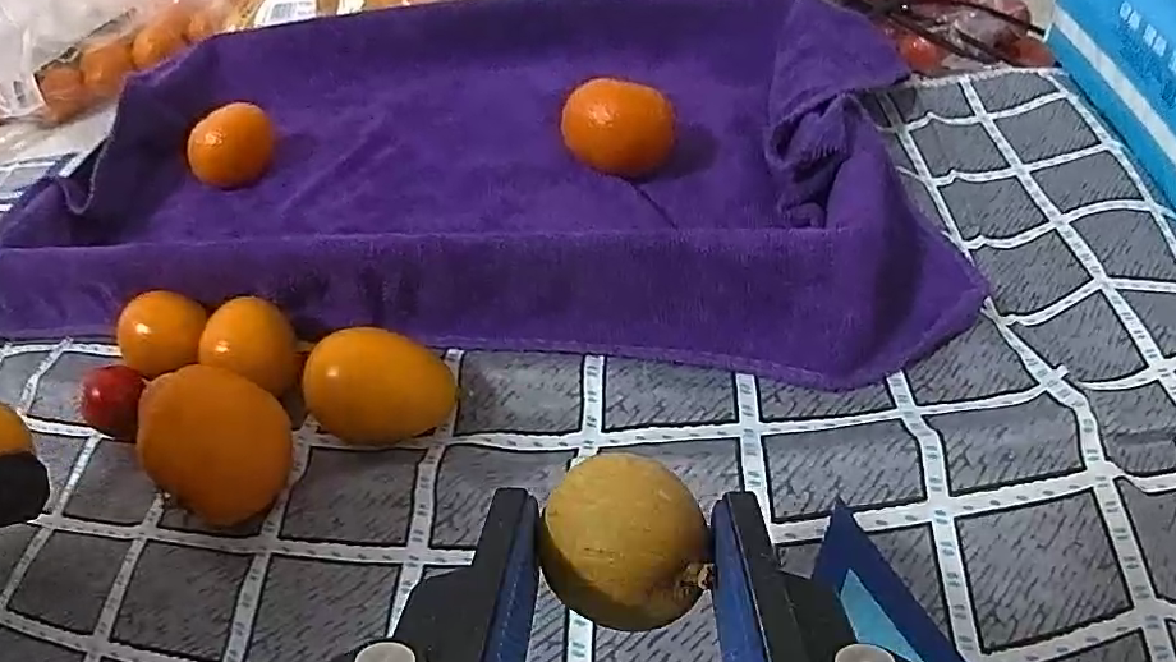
the oval orange fruit at (612, 122) width (real): 4.3 centimeters
the yellow-green fruit at (626, 537) camera distance: 10.9 centimeters
